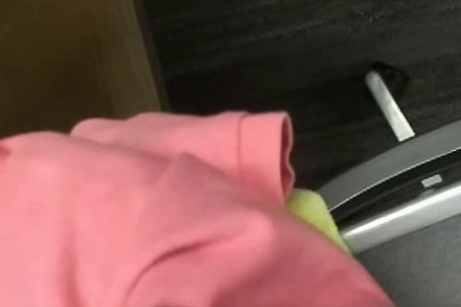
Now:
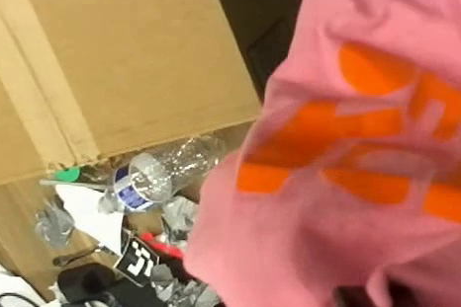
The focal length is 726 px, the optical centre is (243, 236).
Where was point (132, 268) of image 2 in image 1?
out of view
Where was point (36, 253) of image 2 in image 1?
out of view
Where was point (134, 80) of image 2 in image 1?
out of view
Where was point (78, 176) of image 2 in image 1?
out of view
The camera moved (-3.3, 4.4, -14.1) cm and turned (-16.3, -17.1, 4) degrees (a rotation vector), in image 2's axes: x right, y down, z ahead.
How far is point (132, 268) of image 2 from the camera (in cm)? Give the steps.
Match in image 1: out of view, so can't triangulate
Depth by eye ≈ 103.2 cm
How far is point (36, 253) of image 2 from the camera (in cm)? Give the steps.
Match in image 1: out of view, so can't triangulate
Depth by eye ≈ 113.8 cm
